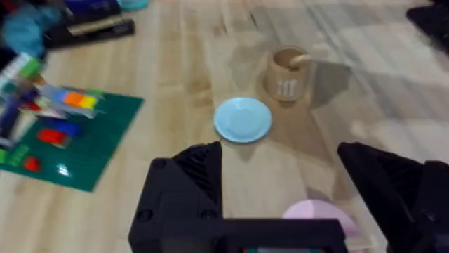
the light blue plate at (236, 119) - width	8.0 centimeters
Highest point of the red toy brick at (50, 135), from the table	2.7 centimeters
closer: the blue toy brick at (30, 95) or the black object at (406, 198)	the black object
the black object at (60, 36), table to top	3.4 centimeters
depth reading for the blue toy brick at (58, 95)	32.5 centimeters
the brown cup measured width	5.7 centimeters
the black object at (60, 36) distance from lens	50.9 centimeters
